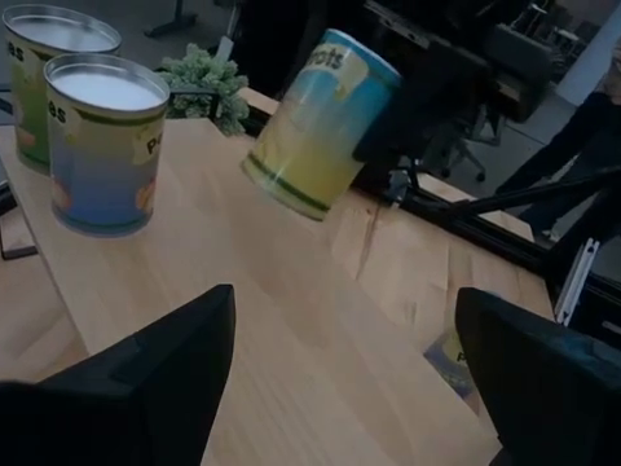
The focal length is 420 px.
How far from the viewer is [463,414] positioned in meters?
0.28

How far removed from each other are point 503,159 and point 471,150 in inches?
10.85

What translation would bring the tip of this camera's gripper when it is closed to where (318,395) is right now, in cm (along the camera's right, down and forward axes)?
(-0.7, 8.1, 15.0)

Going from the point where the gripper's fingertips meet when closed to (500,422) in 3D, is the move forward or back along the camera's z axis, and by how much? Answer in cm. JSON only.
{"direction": "back", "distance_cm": 2.2}

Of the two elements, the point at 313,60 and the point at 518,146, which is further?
the point at 518,146

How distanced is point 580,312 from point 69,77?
857 mm

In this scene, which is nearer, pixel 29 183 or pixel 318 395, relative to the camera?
pixel 318 395

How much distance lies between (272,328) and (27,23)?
0.26m

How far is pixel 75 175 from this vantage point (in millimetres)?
258

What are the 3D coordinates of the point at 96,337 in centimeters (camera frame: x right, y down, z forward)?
(-12.0, 5.8, 23.5)

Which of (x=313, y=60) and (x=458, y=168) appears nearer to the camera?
(x=313, y=60)

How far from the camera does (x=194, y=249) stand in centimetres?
31.2

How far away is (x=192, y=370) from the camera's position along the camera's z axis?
76mm

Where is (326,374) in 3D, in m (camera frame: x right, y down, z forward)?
(0.011, 0.093, 0.272)

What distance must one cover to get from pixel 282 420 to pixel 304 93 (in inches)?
7.60

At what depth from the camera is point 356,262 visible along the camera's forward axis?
60.2 centimetres

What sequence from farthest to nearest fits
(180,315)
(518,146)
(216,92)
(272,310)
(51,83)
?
(518,146) > (216,92) > (272,310) > (51,83) > (180,315)

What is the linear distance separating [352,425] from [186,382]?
0.20 m

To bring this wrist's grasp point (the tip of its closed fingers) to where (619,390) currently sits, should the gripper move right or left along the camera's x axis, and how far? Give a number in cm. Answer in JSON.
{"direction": "right", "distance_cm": 3.2}

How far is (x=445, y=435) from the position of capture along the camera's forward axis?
26.7 centimetres

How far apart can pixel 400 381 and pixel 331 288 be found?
8.8 centimetres

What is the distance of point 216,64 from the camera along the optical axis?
599mm

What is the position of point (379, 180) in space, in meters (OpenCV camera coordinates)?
(0.123, -0.093, 0.740)

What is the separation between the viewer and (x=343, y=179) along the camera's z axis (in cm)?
27.2

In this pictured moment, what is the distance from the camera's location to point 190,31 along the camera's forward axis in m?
3.38

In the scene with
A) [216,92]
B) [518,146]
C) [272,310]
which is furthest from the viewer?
[518,146]

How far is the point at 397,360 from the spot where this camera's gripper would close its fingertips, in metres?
0.21
